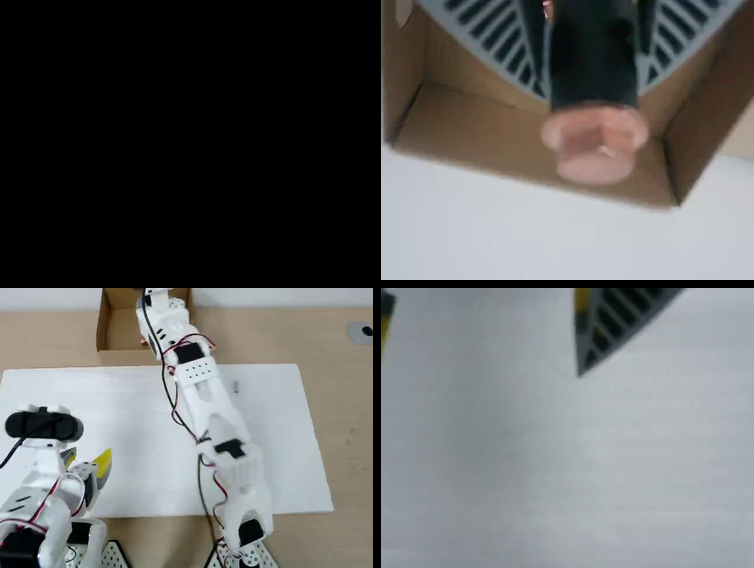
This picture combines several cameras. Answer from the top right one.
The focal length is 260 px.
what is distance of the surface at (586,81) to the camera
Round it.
~7 cm
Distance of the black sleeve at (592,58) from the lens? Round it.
~7 cm
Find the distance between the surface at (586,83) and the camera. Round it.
~7 cm
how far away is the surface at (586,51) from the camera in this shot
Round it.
~7 cm
